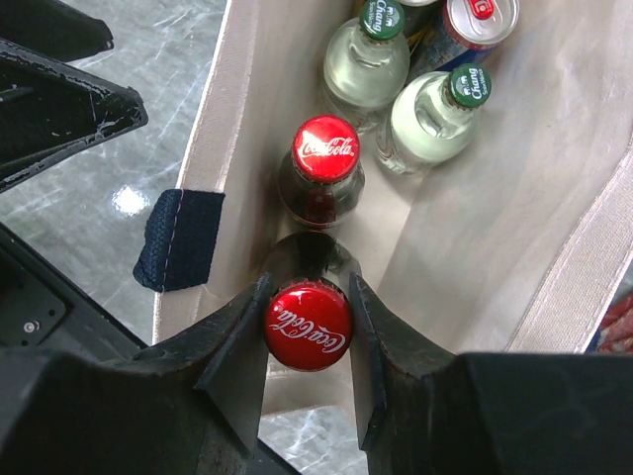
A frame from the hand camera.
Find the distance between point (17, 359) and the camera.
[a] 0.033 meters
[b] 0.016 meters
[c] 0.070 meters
[a] 0.033 meters
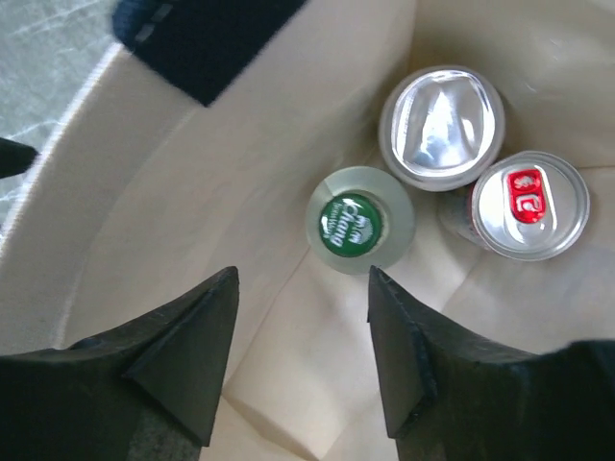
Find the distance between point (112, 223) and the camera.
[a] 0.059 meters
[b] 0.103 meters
[b] 0.103 meters
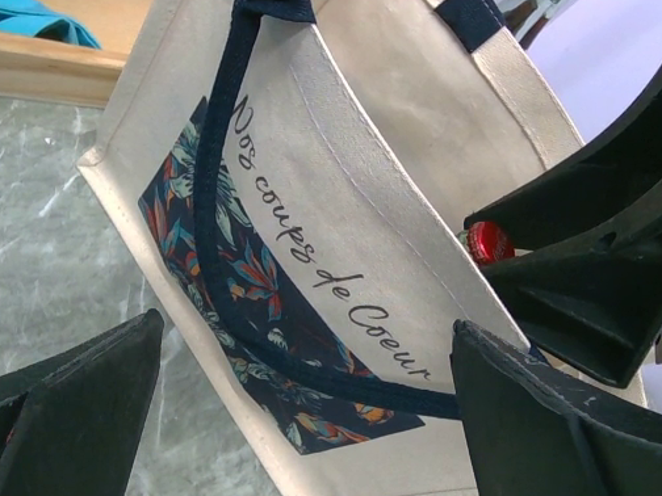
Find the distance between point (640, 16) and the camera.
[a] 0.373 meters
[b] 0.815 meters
[b] 0.815 meters
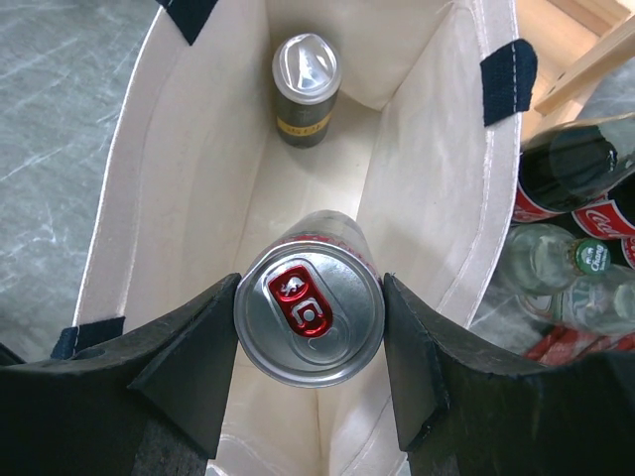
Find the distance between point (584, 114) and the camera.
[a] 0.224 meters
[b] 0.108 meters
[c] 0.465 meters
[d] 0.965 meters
[c] 0.465 meters
